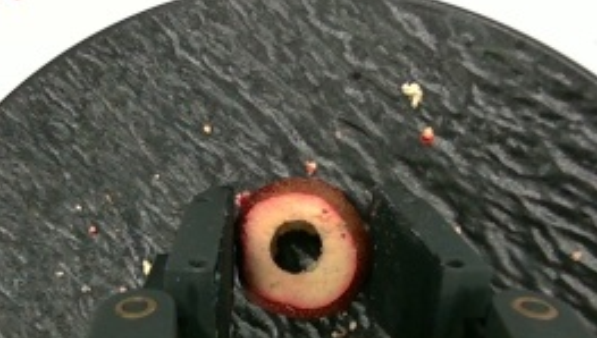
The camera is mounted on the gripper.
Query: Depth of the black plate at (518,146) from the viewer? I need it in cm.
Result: Close to 10.9 cm.
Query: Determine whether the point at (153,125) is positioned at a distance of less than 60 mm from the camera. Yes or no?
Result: No.
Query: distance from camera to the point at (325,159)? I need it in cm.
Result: Depth: 11.9 cm.
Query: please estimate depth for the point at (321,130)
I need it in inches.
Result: Somewhere near 4.7 in.
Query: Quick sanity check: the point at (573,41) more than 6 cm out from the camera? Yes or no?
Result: Yes.
